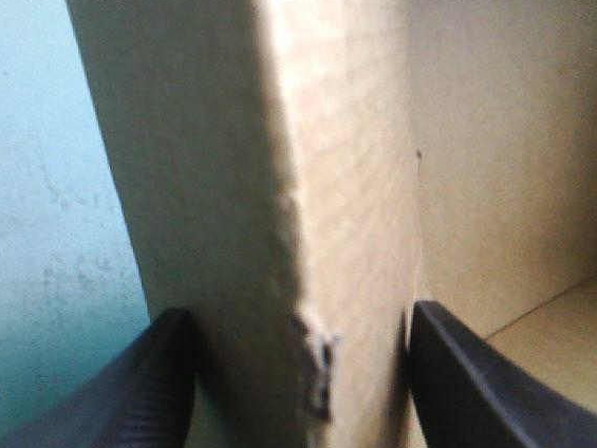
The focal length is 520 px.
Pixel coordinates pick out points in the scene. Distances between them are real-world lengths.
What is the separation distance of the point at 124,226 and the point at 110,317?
0.207 feet

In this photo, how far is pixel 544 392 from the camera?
81 millimetres

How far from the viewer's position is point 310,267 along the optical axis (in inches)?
3.05

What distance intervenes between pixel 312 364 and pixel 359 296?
19mm

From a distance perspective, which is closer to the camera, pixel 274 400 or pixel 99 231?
pixel 274 400

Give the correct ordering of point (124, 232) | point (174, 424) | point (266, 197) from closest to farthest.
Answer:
point (266, 197) < point (174, 424) < point (124, 232)

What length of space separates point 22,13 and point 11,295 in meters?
0.213

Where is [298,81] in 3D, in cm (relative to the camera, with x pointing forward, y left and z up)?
(7.2, 0.0, 2.0)

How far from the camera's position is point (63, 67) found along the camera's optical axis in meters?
0.381

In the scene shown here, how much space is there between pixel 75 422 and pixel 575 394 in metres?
0.210

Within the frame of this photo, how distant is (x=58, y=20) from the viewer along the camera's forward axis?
39.5 cm

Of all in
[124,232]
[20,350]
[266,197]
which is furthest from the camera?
[124,232]

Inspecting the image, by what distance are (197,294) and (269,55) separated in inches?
2.27

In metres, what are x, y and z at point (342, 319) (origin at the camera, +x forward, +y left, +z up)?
(0.088, -0.007, -0.016)

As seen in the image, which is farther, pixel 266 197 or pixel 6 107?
pixel 6 107

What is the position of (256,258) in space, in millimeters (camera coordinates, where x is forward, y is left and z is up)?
(82, 7, -5)

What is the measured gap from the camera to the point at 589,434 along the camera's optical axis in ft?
0.225

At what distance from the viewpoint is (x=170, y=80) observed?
0.090 m

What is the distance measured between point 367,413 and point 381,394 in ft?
0.033

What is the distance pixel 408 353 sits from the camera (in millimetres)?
124

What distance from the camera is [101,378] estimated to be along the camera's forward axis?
0.285ft

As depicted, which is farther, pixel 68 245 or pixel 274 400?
pixel 68 245

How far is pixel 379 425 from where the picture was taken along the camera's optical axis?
10.7 cm
